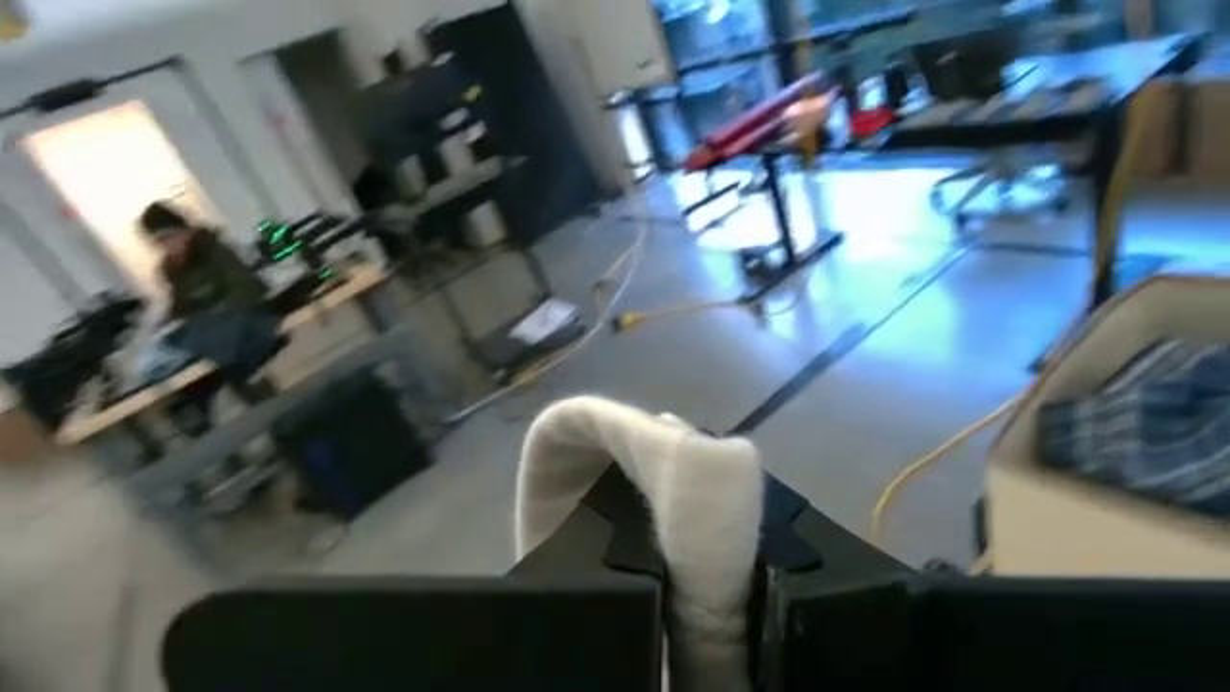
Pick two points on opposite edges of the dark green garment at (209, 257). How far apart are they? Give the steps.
True size ≈ 34.9 cm
Edge pixels: (205, 229), (218, 306)
Size in pixels = sqrt((218 - 205)^2 + (306 - 229)^2) = 78 px
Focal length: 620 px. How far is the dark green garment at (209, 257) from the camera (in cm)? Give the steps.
Depth = focal length * true size / size in pixels = 620 * 34.9 / 78 = 277.4 cm
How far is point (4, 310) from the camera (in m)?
3.10
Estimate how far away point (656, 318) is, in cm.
322.3
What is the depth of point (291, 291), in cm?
285.5
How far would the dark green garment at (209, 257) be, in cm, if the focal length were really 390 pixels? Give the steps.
Depth = focal length * true size / size in pixels = 390 * 34.9 / 78 = 174.5 cm
